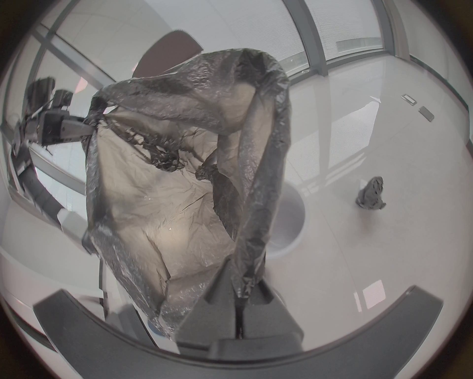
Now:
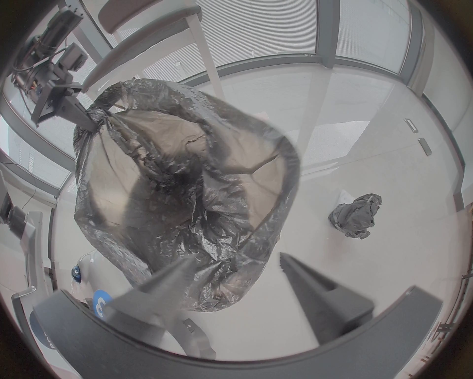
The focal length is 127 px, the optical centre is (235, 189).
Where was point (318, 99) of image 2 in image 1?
[326, 111]
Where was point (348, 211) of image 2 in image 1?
[363, 192]
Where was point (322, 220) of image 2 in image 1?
[352, 205]
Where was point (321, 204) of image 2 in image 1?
[348, 194]
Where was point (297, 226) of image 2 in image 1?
[335, 213]
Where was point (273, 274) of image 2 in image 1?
[326, 250]
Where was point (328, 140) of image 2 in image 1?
[342, 145]
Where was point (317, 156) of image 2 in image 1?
[337, 160]
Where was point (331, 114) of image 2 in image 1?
[339, 121]
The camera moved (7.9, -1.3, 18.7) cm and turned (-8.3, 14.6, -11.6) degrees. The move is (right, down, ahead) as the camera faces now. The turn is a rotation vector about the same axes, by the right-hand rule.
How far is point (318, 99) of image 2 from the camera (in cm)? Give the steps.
Same point in image 1: (326, 111)
Lens distortion: too large to triangulate
Depth by eye ≈ 48.6 cm
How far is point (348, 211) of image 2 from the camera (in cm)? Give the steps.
Same point in image 1: (363, 192)
Lens distortion: too large to triangulate
Depth by eye ≈ 21.7 cm
